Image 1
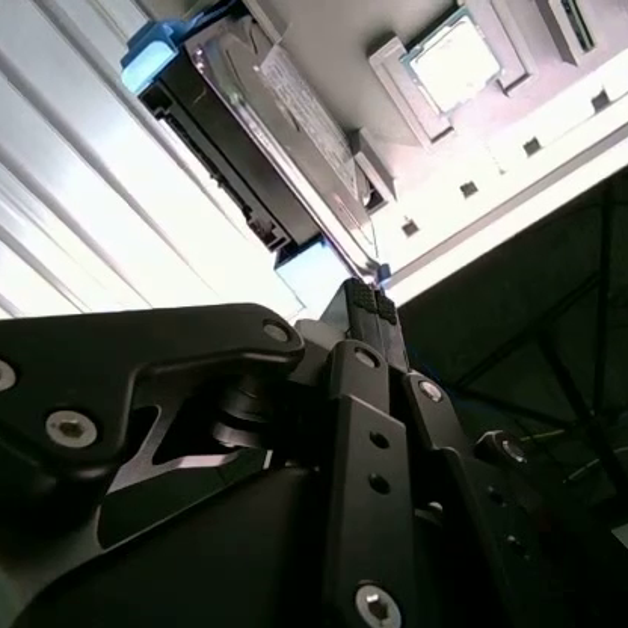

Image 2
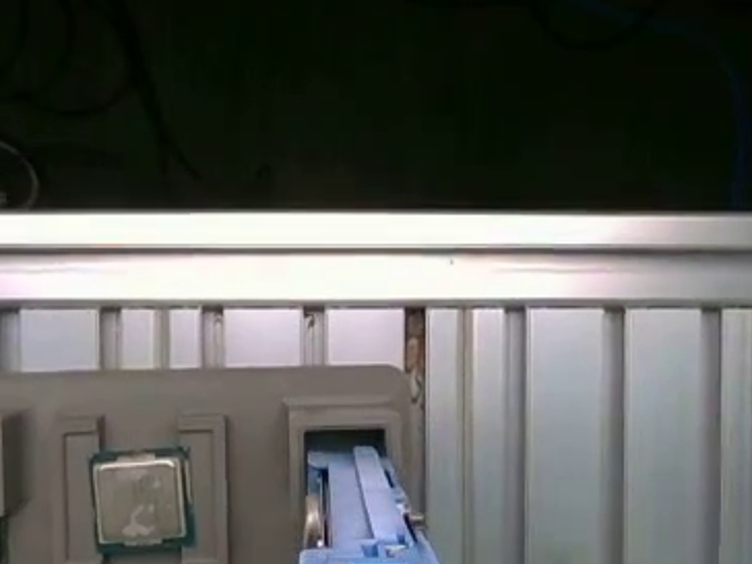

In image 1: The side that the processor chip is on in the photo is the right.
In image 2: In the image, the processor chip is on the left.
